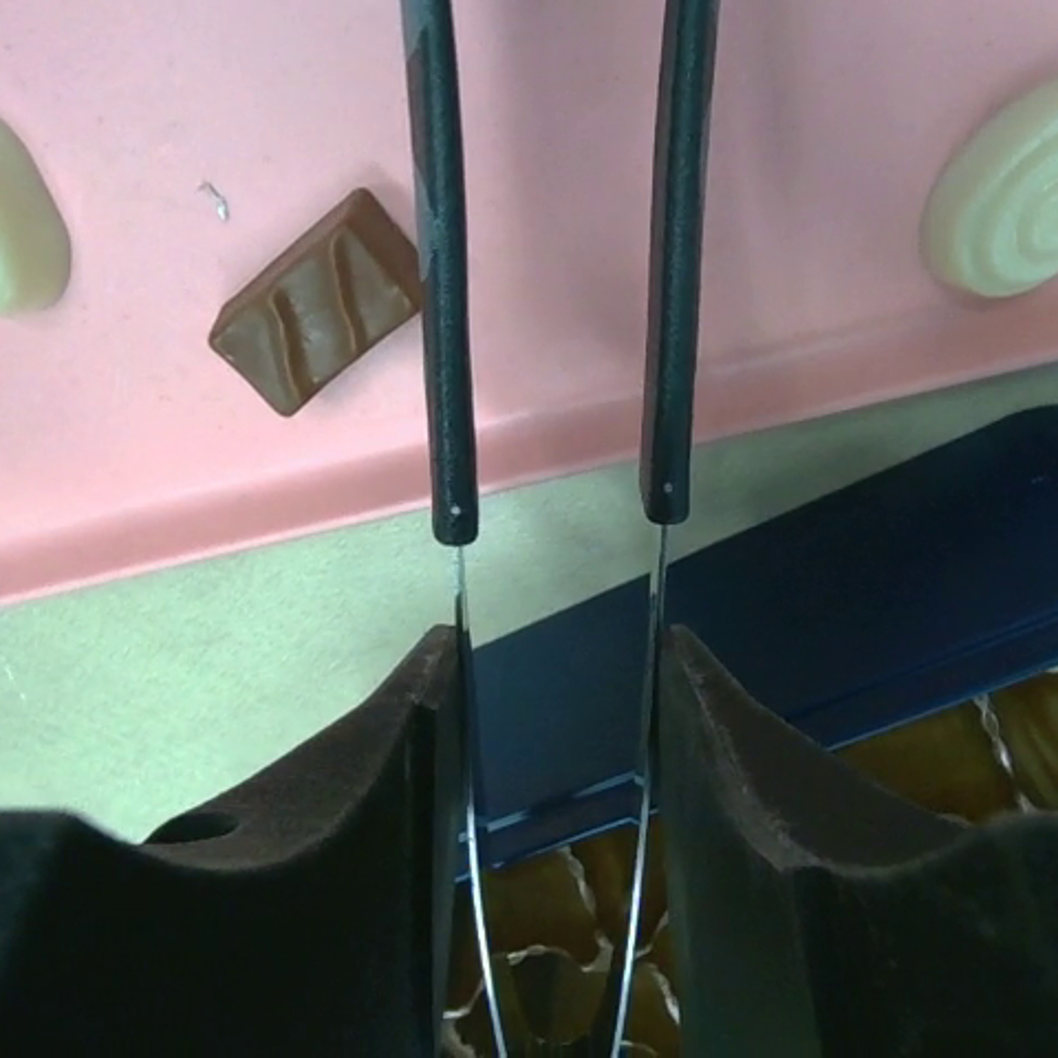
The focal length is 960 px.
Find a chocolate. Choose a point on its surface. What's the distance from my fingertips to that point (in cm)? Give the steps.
Where the fingertips would meet: at (560, 643), depth ≈ 15.0 cm
Chocolate: at (336, 296), depth ≈ 15.2 cm
Ahead = object depth − fingertip depth = 15.2 − 15.0 = 0.2 cm
Right of the fingertips ≈ -3.6 cm
Down from the fingertips ≈ -5.5 cm
Distance = √(ahead² + right² + down²) = √(0.2² + (-3.6)² + (-5.5)²) = 6.6 cm
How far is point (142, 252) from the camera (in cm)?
16.1
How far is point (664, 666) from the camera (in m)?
0.124
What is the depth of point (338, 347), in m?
0.157
